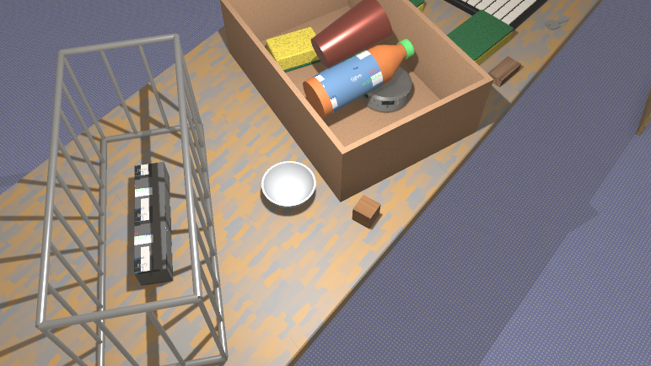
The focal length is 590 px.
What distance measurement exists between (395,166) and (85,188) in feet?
1.468

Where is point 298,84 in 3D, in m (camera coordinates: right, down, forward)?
(-0.048, -0.170, 1.015)

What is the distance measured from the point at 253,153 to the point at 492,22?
1.628 ft

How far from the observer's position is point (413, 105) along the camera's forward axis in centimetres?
98.7

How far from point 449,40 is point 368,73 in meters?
0.133

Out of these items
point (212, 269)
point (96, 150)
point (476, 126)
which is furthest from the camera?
point (476, 126)

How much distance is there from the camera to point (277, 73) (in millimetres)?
876

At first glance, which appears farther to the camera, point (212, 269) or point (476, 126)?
point (476, 126)

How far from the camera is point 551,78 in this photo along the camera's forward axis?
2318 millimetres

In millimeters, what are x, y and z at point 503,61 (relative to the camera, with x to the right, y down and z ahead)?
(308, -211, 1027)

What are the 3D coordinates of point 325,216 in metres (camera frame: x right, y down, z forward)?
(-0.001, 0.049, 0.869)

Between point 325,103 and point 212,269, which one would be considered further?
point 325,103

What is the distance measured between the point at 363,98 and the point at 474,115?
0.182 meters

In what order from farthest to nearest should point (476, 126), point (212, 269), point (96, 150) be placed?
point (476, 126) > point (96, 150) > point (212, 269)

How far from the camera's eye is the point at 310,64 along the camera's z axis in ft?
3.412

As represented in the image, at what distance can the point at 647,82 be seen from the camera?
2304mm

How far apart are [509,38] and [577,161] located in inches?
46.28

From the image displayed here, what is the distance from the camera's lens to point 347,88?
0.900 m

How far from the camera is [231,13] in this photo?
946 mm

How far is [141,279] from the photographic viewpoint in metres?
0.789

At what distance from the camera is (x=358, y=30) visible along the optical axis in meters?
0.883

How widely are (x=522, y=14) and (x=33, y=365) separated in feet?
3.236
